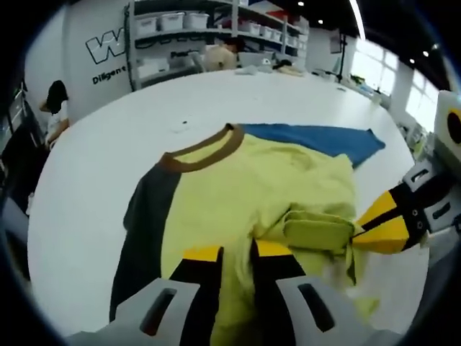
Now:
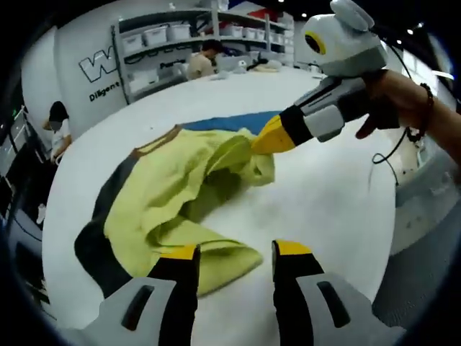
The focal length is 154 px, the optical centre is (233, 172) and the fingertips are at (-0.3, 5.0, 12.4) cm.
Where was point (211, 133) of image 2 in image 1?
[294, 149]
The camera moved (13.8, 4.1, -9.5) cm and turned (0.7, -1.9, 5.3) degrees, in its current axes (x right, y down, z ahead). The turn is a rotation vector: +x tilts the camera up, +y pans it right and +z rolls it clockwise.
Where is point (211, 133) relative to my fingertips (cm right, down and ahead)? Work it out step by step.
Same point in image 1: (294, 149)
Lens distortion: small
With the camera's turn undone = (294, 149) rotated by (-0.7, 1.9, -5.3) degrees = (298, 145)
Shift in x = 298 - 211 = 87 px
Pixels from centre = 298 - 233 = 65 px
Depth = (focal length · move right - pixels from centre · move ahead) / shift = (154 · 13.8 - 65 · (-9.5)) / 87 = (2125.2 - (-617.5)) / 87 = 2742.7 / 87 = 31.5 cm
Right of the camera ≈ -4.7 cm
Down from the camera ≈ -8.3 cm
From the fingertips = (right, down, depth) - fingertips = (-4.7, -8.3, 31.5) - (-0.3, 5.0, 12.4) = (-4.4, -13.3, 19.1) cm
Would the fingertips close on that exact spot? no
